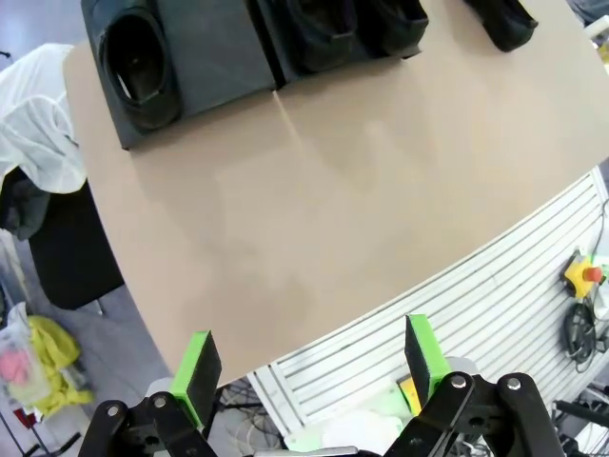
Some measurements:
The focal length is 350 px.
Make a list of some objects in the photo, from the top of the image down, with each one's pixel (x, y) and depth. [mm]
- black shoe: [507, 23], 472 mm
- black shoe: [392, 27], 360 mm
- black shoe: [324, 30], 329 mm
- black shoe: [128, 44], 323 mm
- white cloth: [37, 137], 701 mm
- black chair: [74, 262], 885 mm
- yellow plastic bag: [55, 348], 1099 mm

